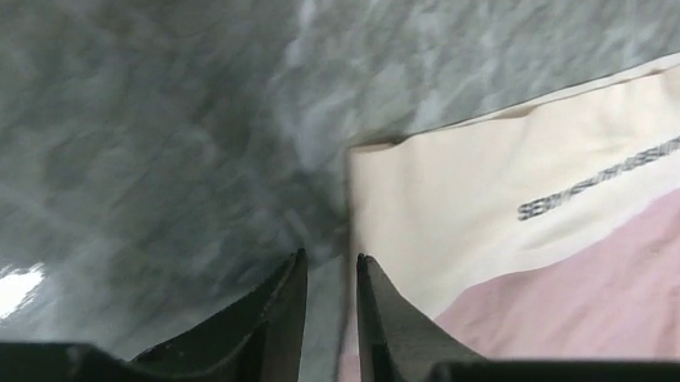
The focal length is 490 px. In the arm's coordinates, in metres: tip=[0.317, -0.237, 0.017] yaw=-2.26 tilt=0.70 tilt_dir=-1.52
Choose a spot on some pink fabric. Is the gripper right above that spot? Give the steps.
Pink fabric: pixel (629, 297)
Where the gripper would land: (318, 253)
Gap right in the picture: about 0.211 m
Gap up in the picture: about -0.094 m
Picture right, in the arm's axes = (cos(yaw), sin(yaw)) = (cos(-2.26), sin(-2.26)) = (-0.636, -0.772)
Picture up, in the arm's axes = (-sin(yaw), cos(yaw)) = (0.772, -0.636)
Move = gap right * picture right + gap up * picture up = 0.211 * (-0.636, -0.772) + (-0.094) * (0.772, -0.636) = (-0.207, -0.103) m
New position = tip + move = (0.317, -0.237) + (-0.207, -0.103) = (0.110, -0.340) m
Length of the move = sqrt((-0.207)^2 + (-0.103)^2) = 0.231 m
Lined up (within 0.02 m)? 0.231 >= 0.02, so no
